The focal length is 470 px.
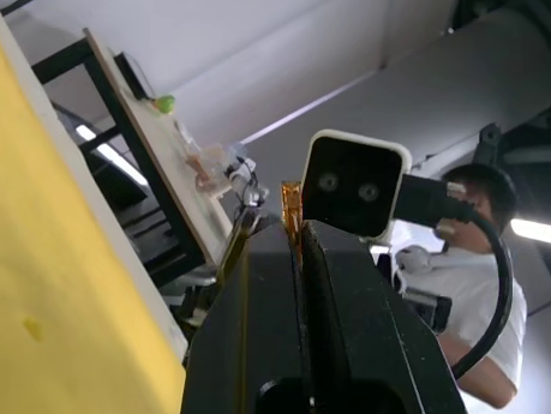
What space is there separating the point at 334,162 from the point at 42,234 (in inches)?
12.20

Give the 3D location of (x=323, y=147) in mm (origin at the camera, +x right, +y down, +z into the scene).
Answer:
(22, -29, 227)

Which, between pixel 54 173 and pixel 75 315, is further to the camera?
pixel 54 173

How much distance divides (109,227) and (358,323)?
613 mm

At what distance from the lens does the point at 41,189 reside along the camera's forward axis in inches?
18.52

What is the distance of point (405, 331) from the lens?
6.7 centimetres

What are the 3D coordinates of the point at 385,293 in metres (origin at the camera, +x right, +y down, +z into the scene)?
(0.016, 0.013, 0.072)

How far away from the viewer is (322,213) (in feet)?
0.76

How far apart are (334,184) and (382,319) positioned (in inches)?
6.50

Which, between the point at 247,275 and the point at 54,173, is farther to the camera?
the point at 54,173

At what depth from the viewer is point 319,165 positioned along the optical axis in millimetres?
229

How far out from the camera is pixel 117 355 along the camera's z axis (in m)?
0.43

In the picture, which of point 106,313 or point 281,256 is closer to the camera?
point 281,256

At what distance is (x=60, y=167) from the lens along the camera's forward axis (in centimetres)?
56.6

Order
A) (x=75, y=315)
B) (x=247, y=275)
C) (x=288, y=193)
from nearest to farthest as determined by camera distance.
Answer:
(x=247, y=275) < (x=288, y=193) < (x=75, y=315)

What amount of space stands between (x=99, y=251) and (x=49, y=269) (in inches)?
5.75

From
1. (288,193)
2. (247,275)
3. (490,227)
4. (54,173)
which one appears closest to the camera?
(247,275)

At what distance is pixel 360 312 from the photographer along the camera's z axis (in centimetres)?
6.8

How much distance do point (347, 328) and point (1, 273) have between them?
327 mm

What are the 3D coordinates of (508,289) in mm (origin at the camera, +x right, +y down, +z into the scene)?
(99, 35, 206)

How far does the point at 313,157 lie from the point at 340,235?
145 mm

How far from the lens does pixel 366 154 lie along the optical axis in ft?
0.73

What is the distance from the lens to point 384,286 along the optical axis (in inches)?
2.88
